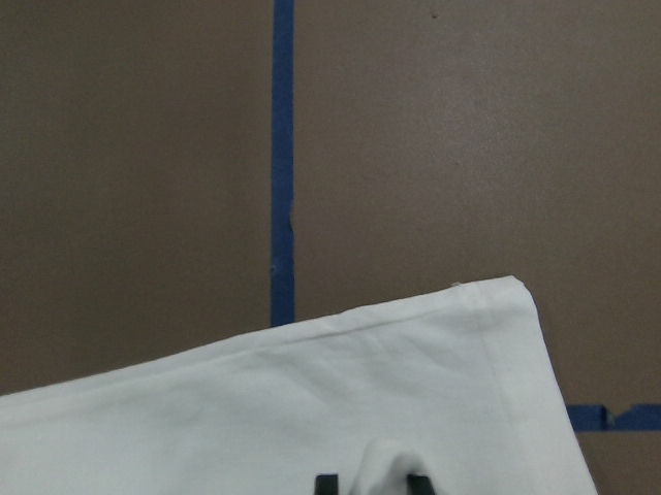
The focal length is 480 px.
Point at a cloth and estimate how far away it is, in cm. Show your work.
Position in the image: (435, 386)
Endpoints: (50, 386), (557, 386)
Apparent size = 557 − 50 = 507 px
True size ≈ 19.9 cm
Distance from the camera = focal length × true size ÷ apparent size = 480 × 19.9 ÷ 507 = 18.8 cm
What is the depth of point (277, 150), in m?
0.216
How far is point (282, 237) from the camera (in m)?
0.205
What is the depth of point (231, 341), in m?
0.192
